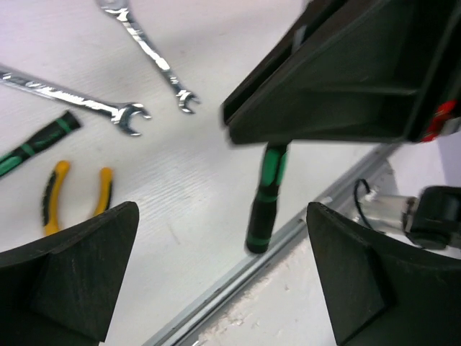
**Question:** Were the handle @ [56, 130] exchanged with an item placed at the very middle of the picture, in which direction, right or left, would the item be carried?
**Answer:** Left.

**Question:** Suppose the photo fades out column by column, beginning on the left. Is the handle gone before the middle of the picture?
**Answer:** Yes.

